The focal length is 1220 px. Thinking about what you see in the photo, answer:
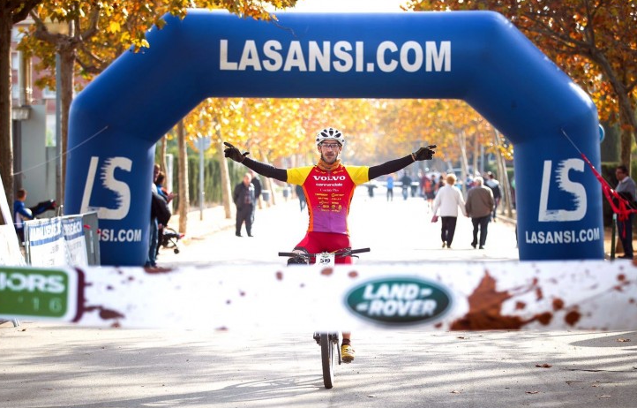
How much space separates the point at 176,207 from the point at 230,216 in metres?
5.14

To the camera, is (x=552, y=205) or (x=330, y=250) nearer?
(x=330, y=250)

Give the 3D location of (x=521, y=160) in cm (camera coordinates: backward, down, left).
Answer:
(-1694, -61, -283)

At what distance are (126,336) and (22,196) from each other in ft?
44.0

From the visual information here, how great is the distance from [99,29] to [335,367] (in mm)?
15955

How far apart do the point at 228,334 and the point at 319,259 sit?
382 centimetres

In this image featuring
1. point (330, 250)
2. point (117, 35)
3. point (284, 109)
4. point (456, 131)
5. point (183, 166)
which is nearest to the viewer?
point (330, 250)

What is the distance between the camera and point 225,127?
136 feet

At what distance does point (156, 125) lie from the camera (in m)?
16.6

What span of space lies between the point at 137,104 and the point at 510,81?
4.94 metres

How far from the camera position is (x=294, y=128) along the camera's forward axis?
65.3m

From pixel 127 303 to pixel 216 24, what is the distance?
34.5 feet

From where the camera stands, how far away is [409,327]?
5566 mm

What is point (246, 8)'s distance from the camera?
15149 millimetres

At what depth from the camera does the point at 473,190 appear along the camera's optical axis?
2651 cm

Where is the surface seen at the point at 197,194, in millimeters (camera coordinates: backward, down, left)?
(-55754, -424, 5555)

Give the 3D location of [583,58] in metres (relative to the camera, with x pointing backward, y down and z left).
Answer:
(-26.56, -3.17, -5.78)

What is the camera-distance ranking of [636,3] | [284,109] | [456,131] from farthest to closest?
[456,131] → [284,109] → [636,3]

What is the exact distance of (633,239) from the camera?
3162cm

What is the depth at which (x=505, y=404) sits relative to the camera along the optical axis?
8023mm

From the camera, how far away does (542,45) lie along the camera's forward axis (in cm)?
2417

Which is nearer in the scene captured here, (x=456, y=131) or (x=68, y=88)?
(x=68, y=88)

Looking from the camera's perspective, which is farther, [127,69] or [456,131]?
[456,131]
